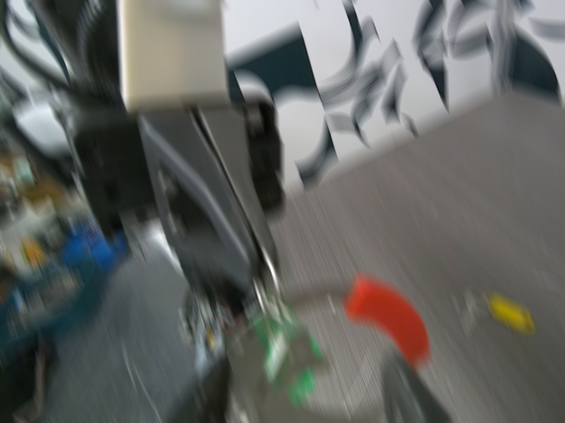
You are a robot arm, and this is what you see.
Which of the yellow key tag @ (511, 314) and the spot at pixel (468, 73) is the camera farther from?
spot at pixel (468, 73)
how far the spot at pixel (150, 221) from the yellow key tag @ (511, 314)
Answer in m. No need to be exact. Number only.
0.42
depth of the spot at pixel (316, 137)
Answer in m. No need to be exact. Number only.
0.73
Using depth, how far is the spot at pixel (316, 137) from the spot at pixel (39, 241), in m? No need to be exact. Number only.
1.05
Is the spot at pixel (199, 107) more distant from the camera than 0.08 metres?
Yes.
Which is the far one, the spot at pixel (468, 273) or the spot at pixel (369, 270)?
spot at pixel (369, 270)
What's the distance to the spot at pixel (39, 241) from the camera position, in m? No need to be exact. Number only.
1.11
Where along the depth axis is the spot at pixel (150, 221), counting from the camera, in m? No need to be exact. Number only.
0.17
